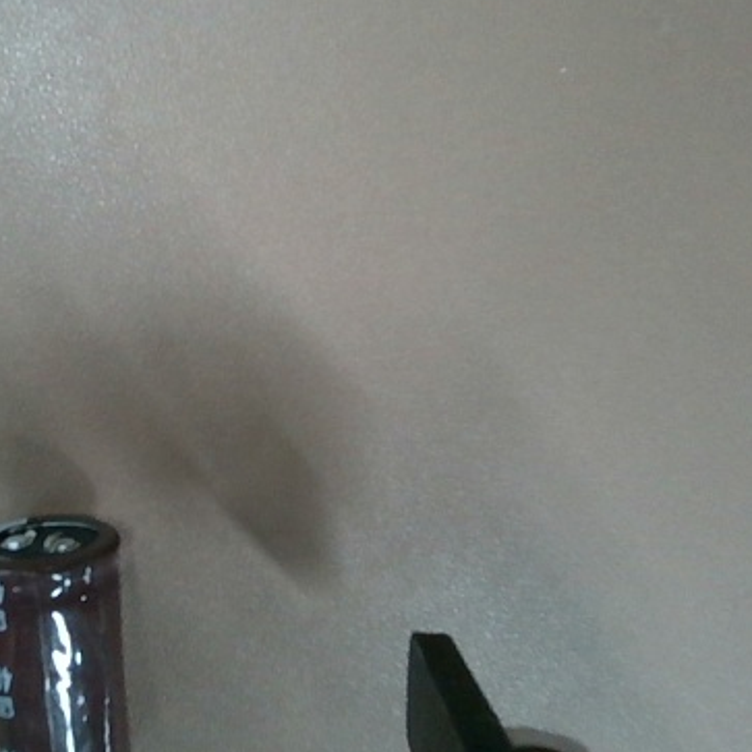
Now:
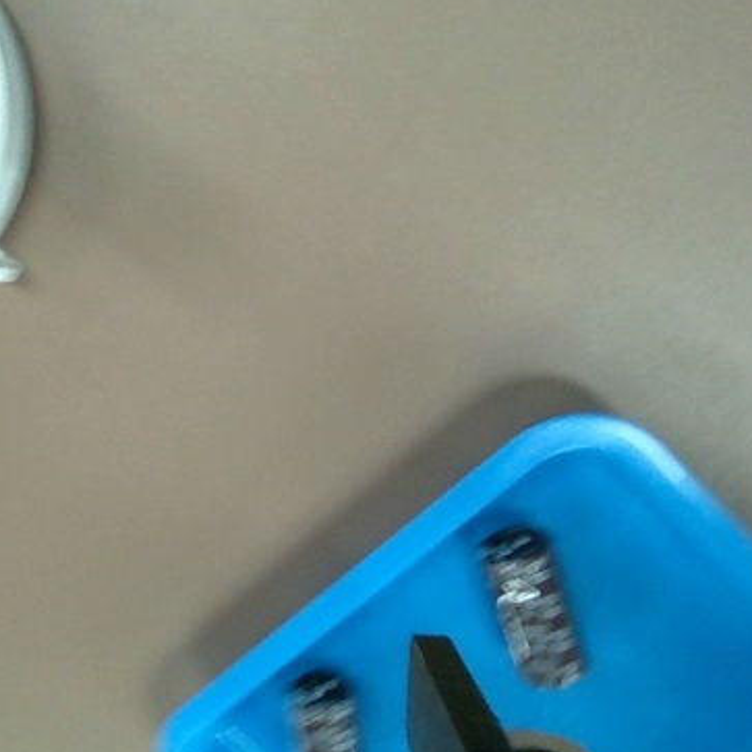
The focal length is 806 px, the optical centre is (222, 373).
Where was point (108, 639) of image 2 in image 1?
out of view
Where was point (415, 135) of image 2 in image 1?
out of view
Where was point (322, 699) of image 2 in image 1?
out of view
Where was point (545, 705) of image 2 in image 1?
out of view
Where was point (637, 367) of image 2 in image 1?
out of view
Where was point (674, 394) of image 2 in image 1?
out of view
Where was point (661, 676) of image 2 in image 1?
out of view
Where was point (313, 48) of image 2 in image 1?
out of view
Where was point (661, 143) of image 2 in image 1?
out of view
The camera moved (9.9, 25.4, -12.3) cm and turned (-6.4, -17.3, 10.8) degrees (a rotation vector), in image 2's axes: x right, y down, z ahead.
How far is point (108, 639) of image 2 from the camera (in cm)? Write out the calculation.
Same point in image 1: out of view, so can't triangulate
Depth ≈ 39.5 cm
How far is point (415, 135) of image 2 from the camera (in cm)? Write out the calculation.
Same point in image 1: out of view, so can't triangulate
Depth ≈ 31.0 cm
